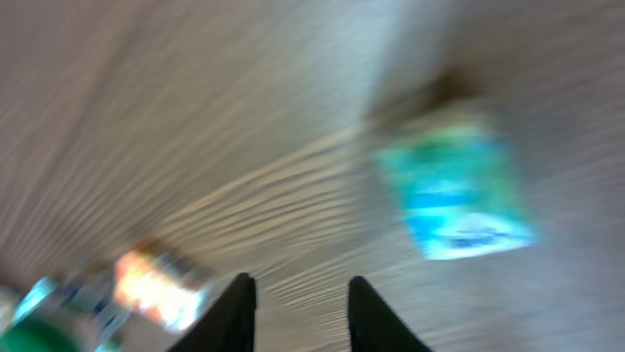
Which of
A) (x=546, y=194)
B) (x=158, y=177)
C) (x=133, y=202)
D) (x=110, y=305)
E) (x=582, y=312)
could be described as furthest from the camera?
(x=110, y=305)

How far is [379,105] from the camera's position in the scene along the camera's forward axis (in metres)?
0.175

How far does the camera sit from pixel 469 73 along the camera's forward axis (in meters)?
0.155

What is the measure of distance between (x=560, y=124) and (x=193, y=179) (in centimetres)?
22.8

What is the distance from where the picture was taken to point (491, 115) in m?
0.160

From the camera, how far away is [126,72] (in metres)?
0.214

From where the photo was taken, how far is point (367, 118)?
180mm

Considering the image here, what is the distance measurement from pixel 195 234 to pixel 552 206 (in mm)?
247

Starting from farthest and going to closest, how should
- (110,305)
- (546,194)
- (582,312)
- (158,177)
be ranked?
(110,305), (158,177), (582,312), (546,194)

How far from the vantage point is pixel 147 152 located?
239 mm

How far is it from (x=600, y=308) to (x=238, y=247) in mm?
240

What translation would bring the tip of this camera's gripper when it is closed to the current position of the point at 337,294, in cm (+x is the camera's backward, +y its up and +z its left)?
(-15.1, -5.8, -2.2)

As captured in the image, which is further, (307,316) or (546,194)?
(307,316)

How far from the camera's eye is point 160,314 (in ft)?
0.912

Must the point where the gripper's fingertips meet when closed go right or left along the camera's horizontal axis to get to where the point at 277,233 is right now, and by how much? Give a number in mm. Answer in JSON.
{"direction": "left", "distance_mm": 23}

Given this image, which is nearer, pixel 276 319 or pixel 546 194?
pixel 546 194

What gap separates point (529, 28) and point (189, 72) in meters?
0.185

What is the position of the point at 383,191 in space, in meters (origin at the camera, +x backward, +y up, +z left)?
(-0.196, -0.010, -0.046)

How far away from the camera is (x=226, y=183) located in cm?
23.0

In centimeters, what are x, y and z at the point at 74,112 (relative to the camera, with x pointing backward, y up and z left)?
(-24.5, 4.8, 18.3)

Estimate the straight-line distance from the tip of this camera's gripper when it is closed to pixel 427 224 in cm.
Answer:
8.7

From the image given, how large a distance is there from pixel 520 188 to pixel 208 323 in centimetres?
17.4

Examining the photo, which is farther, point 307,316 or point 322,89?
point 307,316

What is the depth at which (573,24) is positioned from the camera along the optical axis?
0.446 ft

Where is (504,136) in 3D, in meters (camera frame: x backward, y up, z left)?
(-0.163, 0.020, -0.101)

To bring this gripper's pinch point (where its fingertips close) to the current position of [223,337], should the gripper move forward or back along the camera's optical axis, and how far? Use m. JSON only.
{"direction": "back", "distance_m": 0.034}

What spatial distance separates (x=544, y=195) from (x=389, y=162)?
84 mm
